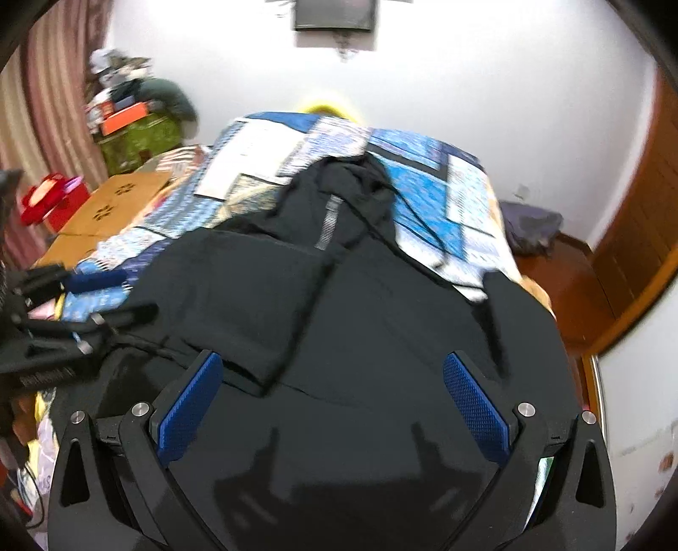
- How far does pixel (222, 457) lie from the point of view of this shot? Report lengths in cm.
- About 16.9 centimeters.
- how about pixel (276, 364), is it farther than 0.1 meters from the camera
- yes
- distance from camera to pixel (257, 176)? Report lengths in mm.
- About 535 millimeters from the camera.
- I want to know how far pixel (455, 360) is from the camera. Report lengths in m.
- It's roughly 0.102 meters from the lens.
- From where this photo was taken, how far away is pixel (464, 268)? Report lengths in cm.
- Close to 40.1 centimeters.
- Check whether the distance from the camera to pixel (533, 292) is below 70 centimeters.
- yes
